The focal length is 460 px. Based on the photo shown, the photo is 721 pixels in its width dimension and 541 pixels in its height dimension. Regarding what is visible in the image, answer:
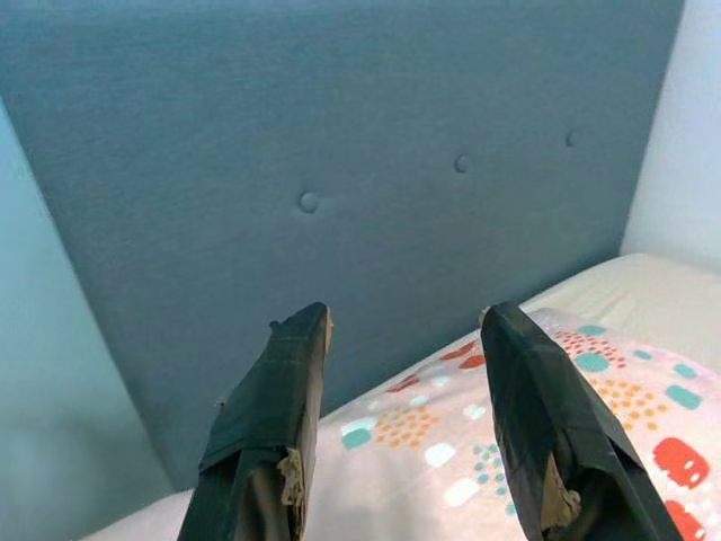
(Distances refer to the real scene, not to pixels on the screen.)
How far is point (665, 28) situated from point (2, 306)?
3.034 feet

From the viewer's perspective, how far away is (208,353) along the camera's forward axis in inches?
19.22

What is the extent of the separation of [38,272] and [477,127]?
511 millimetres

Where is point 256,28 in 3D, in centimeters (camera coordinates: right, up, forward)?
(-8.9, 20.1, 38.8)

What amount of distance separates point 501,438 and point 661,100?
34.08 inches

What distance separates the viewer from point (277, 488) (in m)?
0.066

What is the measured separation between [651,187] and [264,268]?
72.0cm

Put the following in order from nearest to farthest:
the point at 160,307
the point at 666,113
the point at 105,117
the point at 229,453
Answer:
1. the point at 229,453
2. the point at 105,117
3. the point at 160,307
4. the point at 666,113

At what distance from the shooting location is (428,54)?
48.5 centimetres

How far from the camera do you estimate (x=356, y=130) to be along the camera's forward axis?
475mm

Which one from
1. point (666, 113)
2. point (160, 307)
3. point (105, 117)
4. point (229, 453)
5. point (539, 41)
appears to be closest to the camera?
point (229, 453)

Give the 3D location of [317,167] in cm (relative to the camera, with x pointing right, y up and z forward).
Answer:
(-4.5, 9.9, 46.8)

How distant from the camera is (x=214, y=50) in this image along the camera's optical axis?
14.88 inches

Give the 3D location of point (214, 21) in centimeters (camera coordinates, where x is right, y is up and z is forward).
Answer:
(-11.9, 19.8, 37.1)

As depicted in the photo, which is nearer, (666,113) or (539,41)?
(539,41)

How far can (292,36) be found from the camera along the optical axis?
40.6cm

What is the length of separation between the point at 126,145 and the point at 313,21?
0.197 m

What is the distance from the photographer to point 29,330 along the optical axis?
1.574 feet

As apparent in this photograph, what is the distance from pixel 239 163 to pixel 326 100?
105mm

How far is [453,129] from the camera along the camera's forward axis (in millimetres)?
542

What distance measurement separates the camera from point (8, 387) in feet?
1.625

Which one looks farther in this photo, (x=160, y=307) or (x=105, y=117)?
(x=160, y=307)
